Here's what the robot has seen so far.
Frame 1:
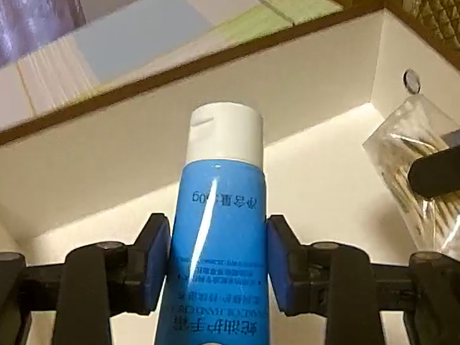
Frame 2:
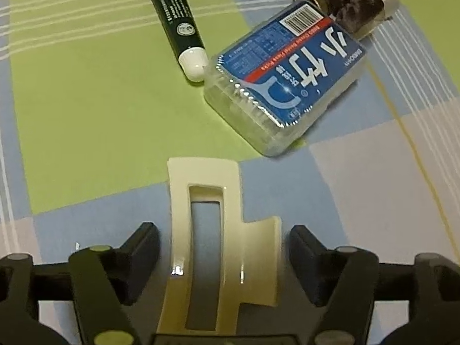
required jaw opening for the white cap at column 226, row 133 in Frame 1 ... 2.4 cm.
